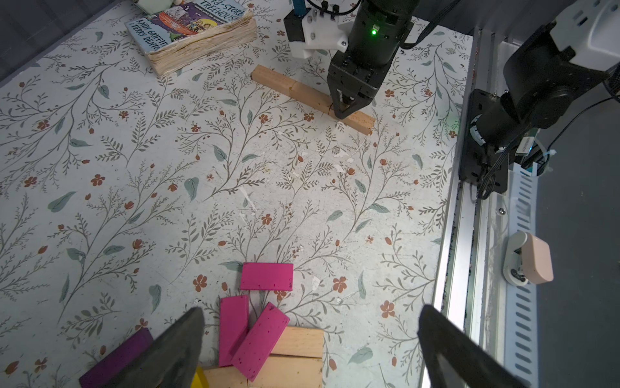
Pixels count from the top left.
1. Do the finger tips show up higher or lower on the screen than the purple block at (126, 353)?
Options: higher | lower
higher
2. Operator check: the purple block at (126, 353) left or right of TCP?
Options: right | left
left
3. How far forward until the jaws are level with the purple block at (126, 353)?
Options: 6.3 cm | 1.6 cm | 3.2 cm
6.3 cm
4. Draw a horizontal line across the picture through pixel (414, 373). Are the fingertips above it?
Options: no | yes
yes
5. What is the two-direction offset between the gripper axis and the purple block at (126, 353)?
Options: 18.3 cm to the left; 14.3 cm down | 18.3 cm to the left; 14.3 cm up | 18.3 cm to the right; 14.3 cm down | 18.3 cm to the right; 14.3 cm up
18.3 cm to the left; 14.3 cm down
